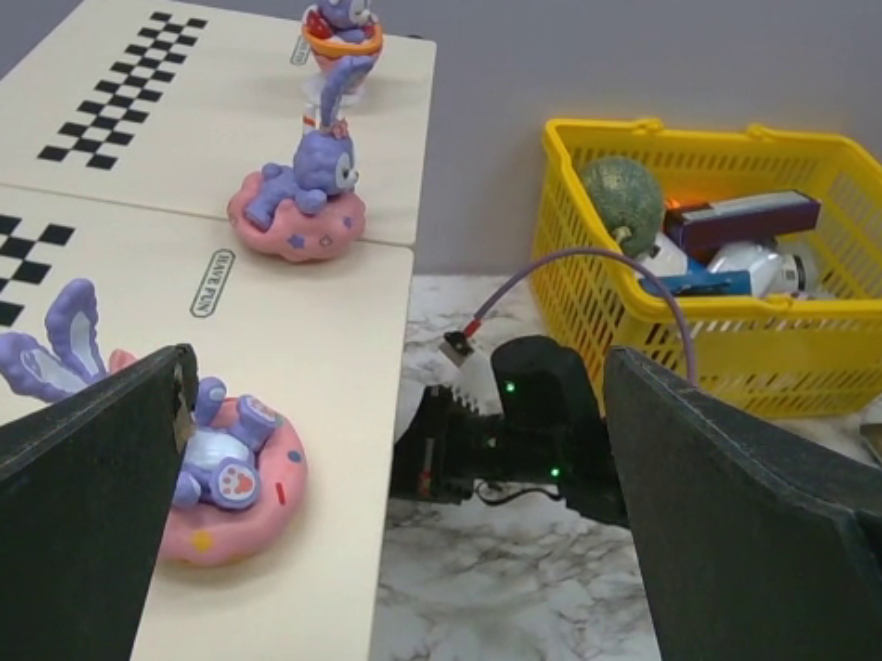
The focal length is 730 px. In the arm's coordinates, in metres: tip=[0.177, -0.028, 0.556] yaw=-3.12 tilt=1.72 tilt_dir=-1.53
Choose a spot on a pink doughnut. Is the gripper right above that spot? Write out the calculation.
Pink doughnut: pixel (298, 236)
Where the gripper would land: (346, 617)
Error right in the picture ≈ -0.037 m
Error up in the picture ≈ 0.156 m
Picture right, in the arm's axes = (cos(yaw), sin(yaw)) = (cos(-3.12), sin(-3.12)) = (-1.000, -0.022)
Picture up, in the arm's axes = (-sin(yaw), cos(yaw)) = (0.022, -1.000)
Move = error right × picture right + error up × picture up = -0.037 × (-1.000, -0.022) + 0.156 × (0.022, -1.000) = (0.040, -0.155) m
Goal = tip + move = (0.177, -0.028) + (0.040, -0.155) = (0.217, -0.183) m
Distance to move = √(0.040² + (-0.155)²) = 0.160 m
Lined up (within 0.02 m)? 0.160 ≥ 0.02, so no
